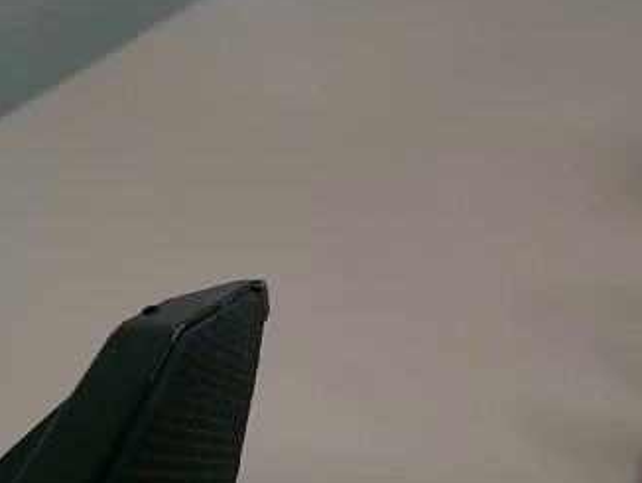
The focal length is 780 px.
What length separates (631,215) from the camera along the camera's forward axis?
38.4 centimetres

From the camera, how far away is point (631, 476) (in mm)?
269

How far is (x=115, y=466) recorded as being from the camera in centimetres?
6.5

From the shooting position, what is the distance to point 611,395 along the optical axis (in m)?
0.299

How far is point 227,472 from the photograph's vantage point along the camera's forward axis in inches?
3.48

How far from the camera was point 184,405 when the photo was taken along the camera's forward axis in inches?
3.01

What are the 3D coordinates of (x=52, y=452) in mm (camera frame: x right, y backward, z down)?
(-22, -67, 17)

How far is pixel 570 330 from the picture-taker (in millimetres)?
332

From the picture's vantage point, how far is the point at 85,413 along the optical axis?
2.76 inches

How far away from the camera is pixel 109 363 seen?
0.077m
